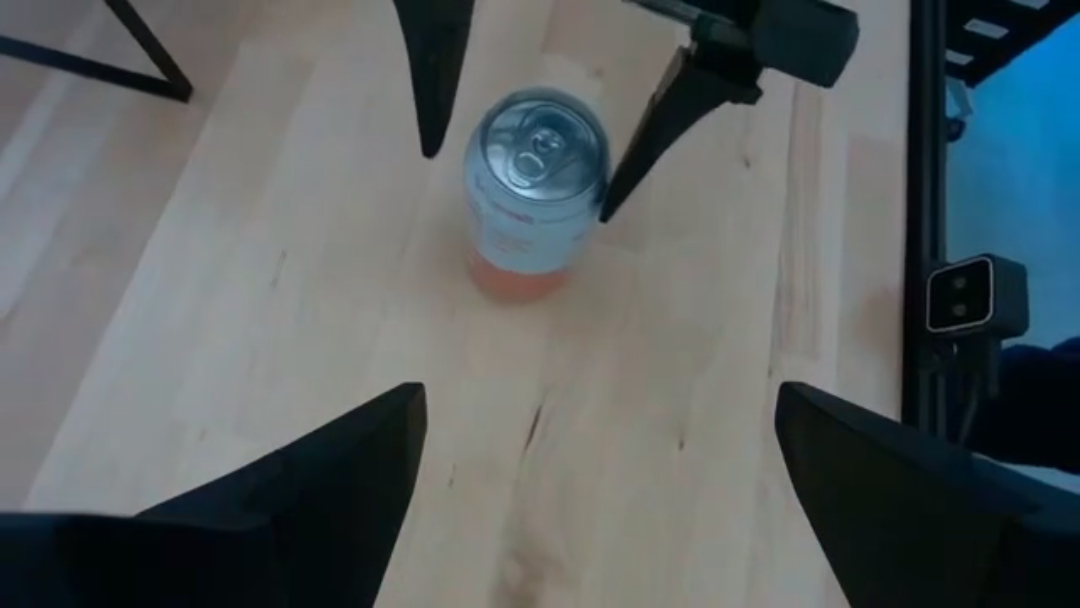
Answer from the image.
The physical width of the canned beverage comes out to 5.6 cm.
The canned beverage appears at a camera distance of 22.5 cm.
